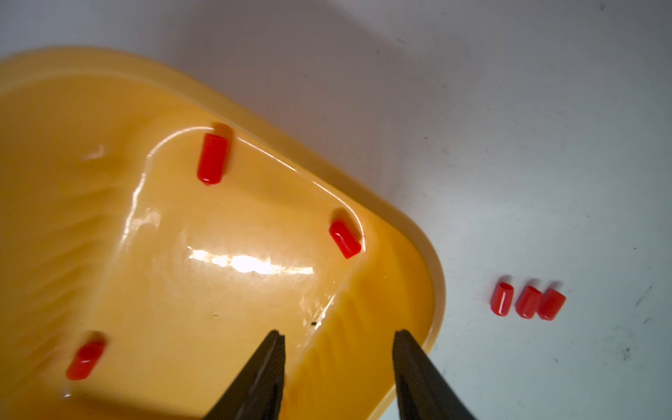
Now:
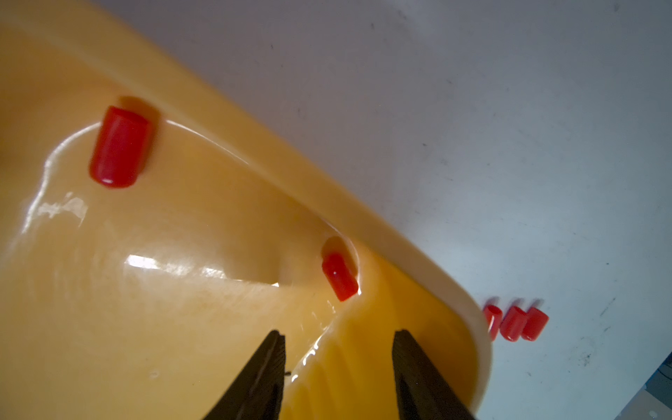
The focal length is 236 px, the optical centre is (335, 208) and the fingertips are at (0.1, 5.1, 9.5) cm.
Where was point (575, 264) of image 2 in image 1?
[593, 247]
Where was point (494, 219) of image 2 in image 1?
[498, 202]
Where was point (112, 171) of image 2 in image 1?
[208, 174]
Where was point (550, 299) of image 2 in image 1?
[569, 282]
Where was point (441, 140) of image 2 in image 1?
[440, 134]
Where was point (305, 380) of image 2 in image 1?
[327, 327]
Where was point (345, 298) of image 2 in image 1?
[350, 256]
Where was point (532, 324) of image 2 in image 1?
[549, 304]
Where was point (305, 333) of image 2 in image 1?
[322, 286]
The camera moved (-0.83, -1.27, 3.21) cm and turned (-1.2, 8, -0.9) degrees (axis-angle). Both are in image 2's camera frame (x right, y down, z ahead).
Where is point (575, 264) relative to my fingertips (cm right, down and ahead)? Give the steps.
Same point in image 1: (593, 247)
Lens distortion: small
Without the rotation = (593, 247) rotated by (1.2, -8, 0.9) degrees = (529, 241)
Shift in x = 529 − 575 = -46 px
Pixels from centre = 529 − 335 = 194 px
Depth = (focal length × move right − pixels from centre × move ahead) ÷ shift = (236 × (-0.83) − 194 × 3.21) ÷ (-46) = (-195.88 − 622.74) ÷ (-46) = -818.62 ÷ (-46) = 17.8 cm
Right of the camera ≈ 18.1 cm
Down from the camera ≈ 4.0 cm
From the fingertips = (right, down, depth) − fingertips = (18.1, 4.0, 17.8) − (0.1, 5.1, 9.5) = (18.0, -1.1, 8.3) cm
Would closing now pinch that exact spot? no
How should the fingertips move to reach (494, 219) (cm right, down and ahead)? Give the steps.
Same point in image 1: (498, 202)
Lens distortion: small
Without the rotation = (498, 202) rotated by (1.2, -8, 0.9) degrees = (454, 200)
Shift in x = 454 − 494 = -40 px
Pixels from centre = 454 − 335 = 119 px
Depth = (focal length × move right − pixels from centre × move ahead) ÷ shift = (236 × (-0.83) − 119 × 3.21) ÷ (-40) = (-195.88 − 381.99) ÷ (-40) = -577.87 ÷ (-40) = 14.4 cm
Right of the camera = (x − centre x) × depth ÷ focal length = (494 − 335) × 14.4 ÷ 236 = 9.7 cm
Down from the camera = (y − centre y) × depth ÷ focal length = (219 − 208) × 14.4 ÷ 236 = 0.7 cm
From the fingertips = (right, down, depth) − fingertips = (9.7, 0.7, 14.4) − (0.1, 5.1, 9.5) = (9.6, -4.4, 4.9) cm
Would closing now pinch that exact spot? no
